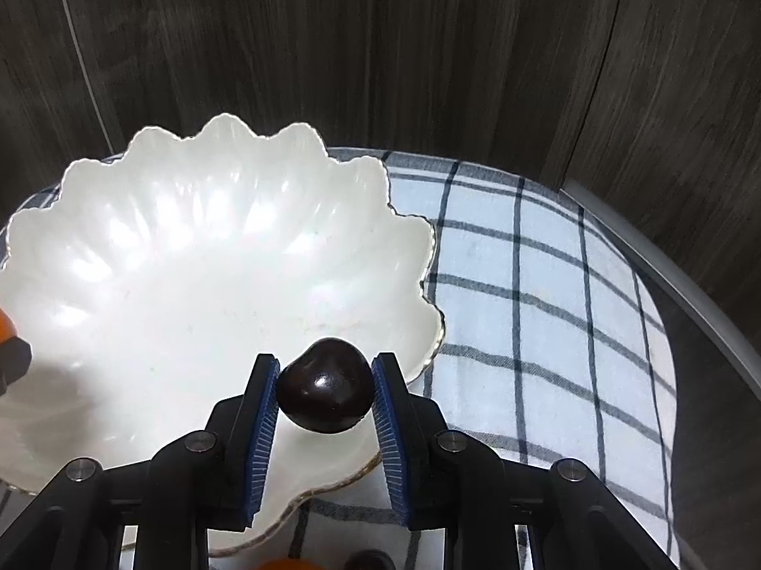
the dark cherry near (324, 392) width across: 2.7 cm
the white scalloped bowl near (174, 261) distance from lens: 28.3 cm
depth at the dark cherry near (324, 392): 10.5 cm
